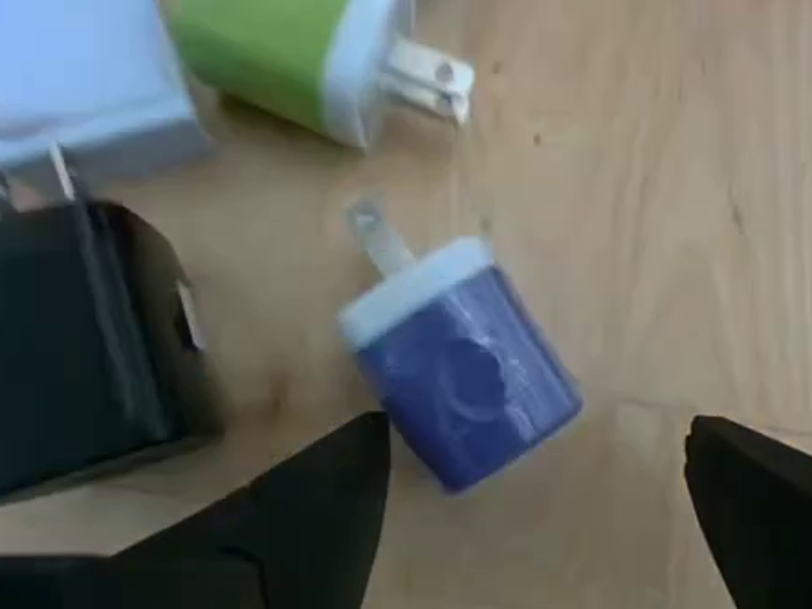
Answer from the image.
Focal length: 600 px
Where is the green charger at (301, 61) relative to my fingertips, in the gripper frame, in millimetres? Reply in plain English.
Using the gripper's own axes, the move from the fingertips to the green charger at (301, 61) is 40 millimetres to the left, 64 millimetres up and 15 millimetres forward.
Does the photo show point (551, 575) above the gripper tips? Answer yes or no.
No.
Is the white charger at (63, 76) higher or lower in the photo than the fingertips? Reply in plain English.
In the photo, the white charger at (63, 76) appears higher than the fingertips.
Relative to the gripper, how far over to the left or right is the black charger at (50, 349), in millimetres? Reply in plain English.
The lateral shift required before the jaws line up with the black charger at (50, 349) is 70 millimetres to the left.
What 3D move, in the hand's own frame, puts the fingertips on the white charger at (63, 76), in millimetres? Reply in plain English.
The hand-frame displacement from the fingertips to the white charger at (63, 76) is 83 millimetres to the left, 62 millimetres up and 17 millimetres forward.
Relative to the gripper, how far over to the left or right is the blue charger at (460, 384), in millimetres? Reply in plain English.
The lateral shift required before the jaws line up with the blue charger at (460, 384) is 13 millimetres to the left.
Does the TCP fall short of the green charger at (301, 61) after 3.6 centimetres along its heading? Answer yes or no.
no
